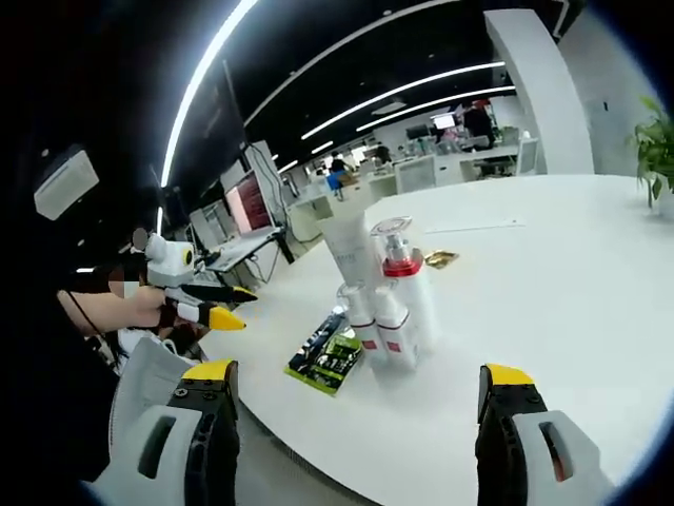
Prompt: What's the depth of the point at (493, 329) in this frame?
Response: about 235 mm

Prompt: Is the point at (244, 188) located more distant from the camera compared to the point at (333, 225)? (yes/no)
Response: yes

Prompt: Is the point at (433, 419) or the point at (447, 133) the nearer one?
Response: the point at (433, 419)

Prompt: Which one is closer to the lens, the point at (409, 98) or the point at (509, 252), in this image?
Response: the point at (509, 252)

